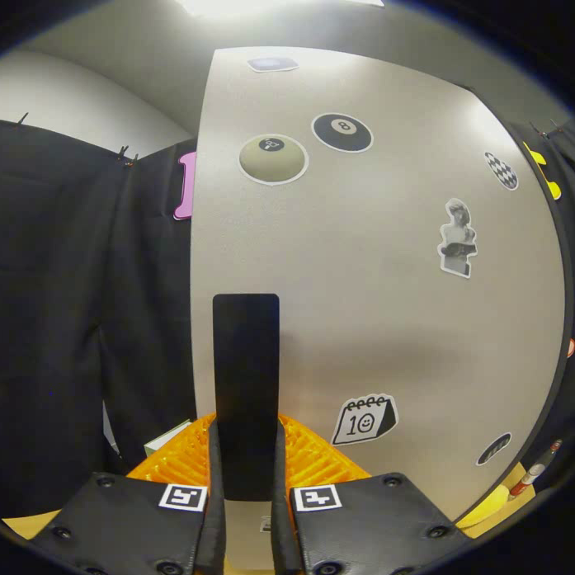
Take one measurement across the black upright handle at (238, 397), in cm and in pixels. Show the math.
Actual span ≈ 3.3 cm
Endpoints: (215, 397), (278, 397)
Span in pixels = 278 - 215 = 63 px
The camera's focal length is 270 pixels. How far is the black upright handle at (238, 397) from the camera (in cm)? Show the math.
Depth = focal length * actual span / span in pixels = 270 * 3.3 / 63 = 14.1 cm
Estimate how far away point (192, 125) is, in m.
2.301
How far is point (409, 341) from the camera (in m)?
0.170
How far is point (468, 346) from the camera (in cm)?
16.3
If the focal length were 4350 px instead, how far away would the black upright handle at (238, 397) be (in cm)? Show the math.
Depth = focal length * actual span / span in pixels = 4350 * 3.3 / 63 = 227.9 cm
